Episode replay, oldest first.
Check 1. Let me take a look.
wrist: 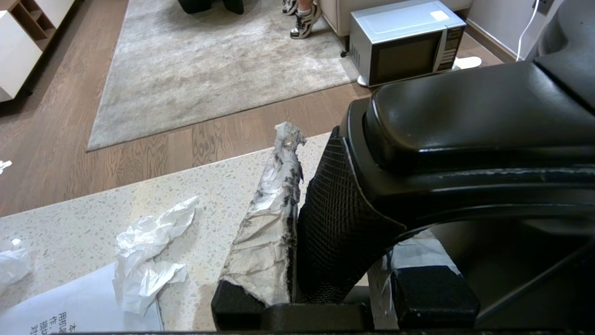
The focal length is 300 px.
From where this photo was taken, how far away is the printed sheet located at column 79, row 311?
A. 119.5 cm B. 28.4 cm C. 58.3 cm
B
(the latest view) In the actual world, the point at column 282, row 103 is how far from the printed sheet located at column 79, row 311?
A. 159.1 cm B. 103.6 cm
A
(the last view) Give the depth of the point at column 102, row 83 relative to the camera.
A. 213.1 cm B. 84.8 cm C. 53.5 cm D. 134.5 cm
A
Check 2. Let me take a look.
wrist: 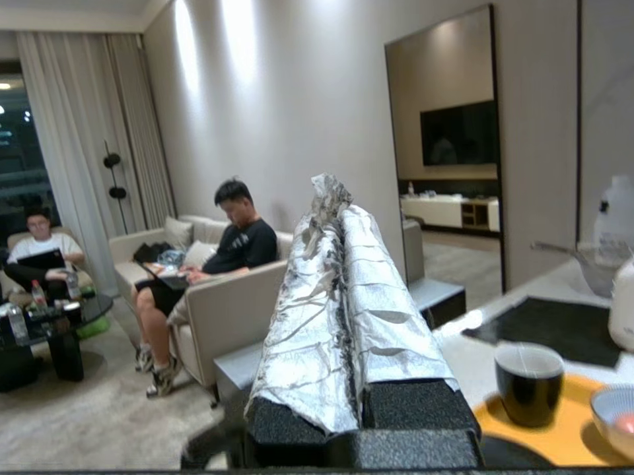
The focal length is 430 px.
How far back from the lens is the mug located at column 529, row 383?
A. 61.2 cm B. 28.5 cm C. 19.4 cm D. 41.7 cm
A
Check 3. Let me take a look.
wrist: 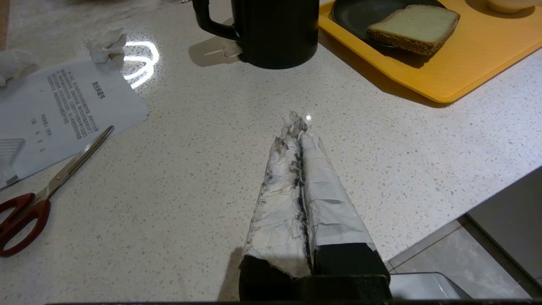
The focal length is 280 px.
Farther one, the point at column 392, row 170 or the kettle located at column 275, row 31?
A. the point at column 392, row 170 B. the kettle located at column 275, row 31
B
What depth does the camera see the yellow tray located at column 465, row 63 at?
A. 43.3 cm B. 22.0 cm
A
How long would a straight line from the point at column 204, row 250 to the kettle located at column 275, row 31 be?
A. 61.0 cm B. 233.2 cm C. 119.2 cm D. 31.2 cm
D
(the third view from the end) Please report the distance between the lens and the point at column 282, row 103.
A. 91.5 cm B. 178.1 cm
B
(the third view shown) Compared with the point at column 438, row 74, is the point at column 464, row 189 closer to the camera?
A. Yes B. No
A
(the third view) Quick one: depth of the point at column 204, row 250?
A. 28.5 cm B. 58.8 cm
A
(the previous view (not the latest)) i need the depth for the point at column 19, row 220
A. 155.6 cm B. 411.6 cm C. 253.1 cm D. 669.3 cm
B
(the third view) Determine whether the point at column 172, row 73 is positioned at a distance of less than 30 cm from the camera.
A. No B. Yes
A
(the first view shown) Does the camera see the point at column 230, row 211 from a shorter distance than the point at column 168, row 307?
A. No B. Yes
A
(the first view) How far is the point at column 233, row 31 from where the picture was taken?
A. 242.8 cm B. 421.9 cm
A
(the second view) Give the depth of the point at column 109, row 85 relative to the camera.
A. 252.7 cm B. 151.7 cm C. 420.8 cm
C
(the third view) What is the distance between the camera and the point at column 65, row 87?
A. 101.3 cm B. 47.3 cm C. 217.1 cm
B
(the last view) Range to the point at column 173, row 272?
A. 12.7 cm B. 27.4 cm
B
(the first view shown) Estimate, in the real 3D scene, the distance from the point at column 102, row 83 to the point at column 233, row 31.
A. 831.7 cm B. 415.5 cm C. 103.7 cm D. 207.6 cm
C
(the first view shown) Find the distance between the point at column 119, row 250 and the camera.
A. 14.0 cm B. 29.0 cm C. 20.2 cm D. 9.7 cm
B
